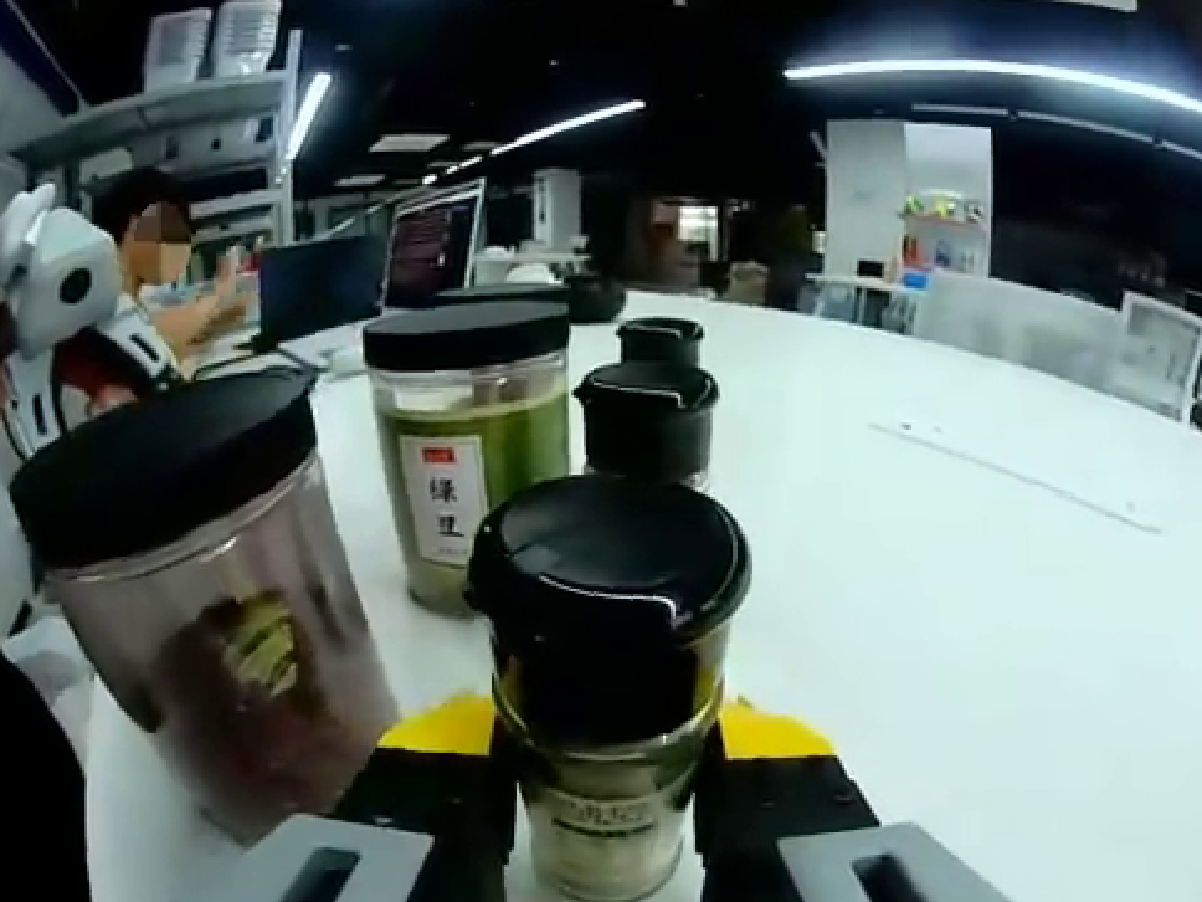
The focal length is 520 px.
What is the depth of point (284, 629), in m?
0.091
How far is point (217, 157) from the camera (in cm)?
221.9
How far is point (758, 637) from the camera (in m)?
0.200
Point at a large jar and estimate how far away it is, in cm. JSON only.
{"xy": [470, 378], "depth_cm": 17.4}
